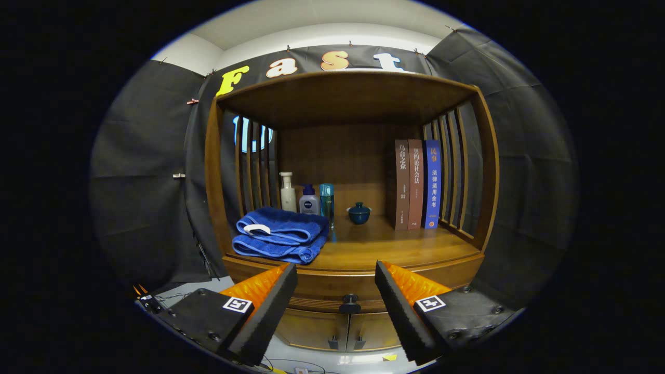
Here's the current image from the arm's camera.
In three-dimensional space, how far apart are the white pump bottle at x=287, y=192 and the folded blue towel at x=280, y=234? Reply in plain English.
Straight line: 8.0 inches.
In three-dimensional space, how far apart are the small lidded teal cup at x=359, y=213 and the tabletop at x=405, y=249? Reply in plain English.
Straight line: 7.5 inches.
In three-dimensional space, how far apart are the surface at x=436, y=102 and the drawer at x=332, y=291? Reply in plain English.
Straight line: 19.9 inches.
In three-dimensional space, how far apart are the surface at x=332, y=151 and the surface at x=273, y=163? Reply in plain English.
Straight line: 8.4 inches.
In three-dimensional space, how far apart are the surface at x=409, y=145 and the surface at x=293, y=316? Reply in plain English.
Straight line: 20.5 inches.
